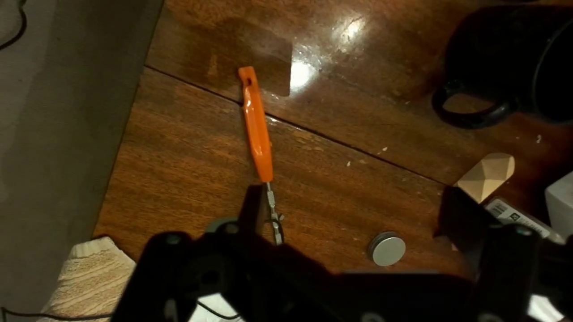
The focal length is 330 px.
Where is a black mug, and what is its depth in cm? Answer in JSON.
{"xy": [510, 45], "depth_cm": 24.3}
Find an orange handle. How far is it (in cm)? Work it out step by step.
Position in the image: (253, 110)
Opposite edges: (245, 67), (267, 182)
Size in pixels = √((267 - 245)² + (182 - 67)²) = 117 px
True size ≈ 10.2 cm
Depth = focal length × true size / size in pixels = 330 × 10.2 / 117 = 28.8 cm
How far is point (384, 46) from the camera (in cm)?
28.8
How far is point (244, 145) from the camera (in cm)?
29.6
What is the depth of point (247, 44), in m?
0.261
